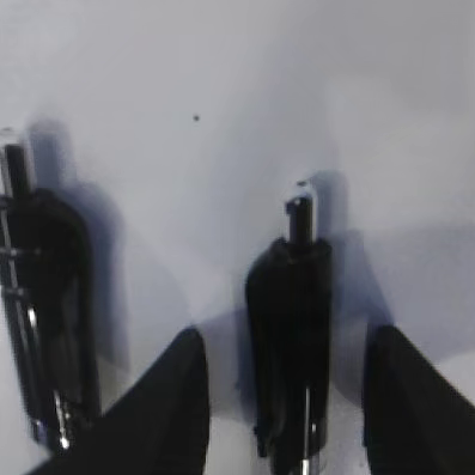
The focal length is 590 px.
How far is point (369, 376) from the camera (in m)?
0.112
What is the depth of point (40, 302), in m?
0.105
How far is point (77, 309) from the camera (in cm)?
10.9
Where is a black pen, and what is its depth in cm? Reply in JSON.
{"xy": [288, 290], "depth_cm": 10.5}
